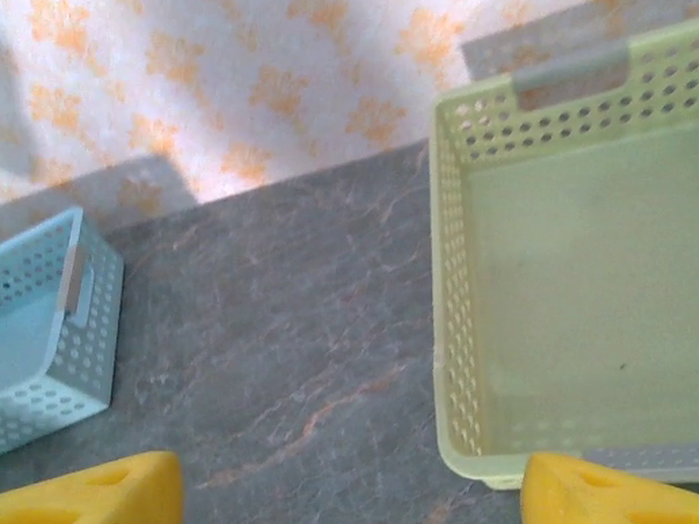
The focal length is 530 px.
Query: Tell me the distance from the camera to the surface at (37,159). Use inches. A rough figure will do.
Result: 22 inches.
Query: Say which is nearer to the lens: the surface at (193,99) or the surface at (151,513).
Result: The surface at (151,513).
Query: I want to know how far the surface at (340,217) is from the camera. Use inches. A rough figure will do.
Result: 20 inches.
